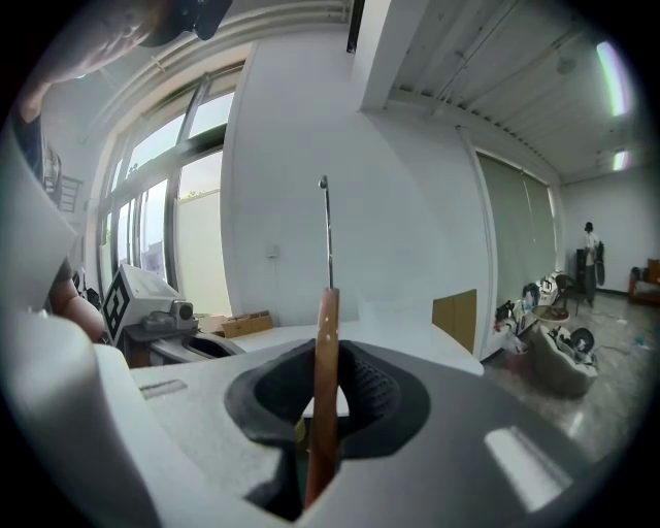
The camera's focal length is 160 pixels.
1. Need the closer of pixel x=315, y=274 and pixel x=209, y=303 to the camera.
a) pixel x=209, y=303 b) pixel x=315, y=274
b) pixel x=315, y=274
2. is pixel x=290, y=199 further away than 200 centimetres from cam
a) No b) Yes
a) No
3. Pixel x=371, y=130 is how far from the camera?
a) 105 centimetres b) 167 centimetres
a) 105 centimetres
4. how far is it pixel x=290, y=199 to pixel x=299, y=149
a) 23 centimetres b) 43 centimetres c) 13 centimetres
b) 43 centimetres
5. Estimate the distance between the camera and pixel x=245, y=145.
a) 59 centimetres b) 100 centimetres c) 168 centimetres d) 284 centimetres
b) 100 centimetres
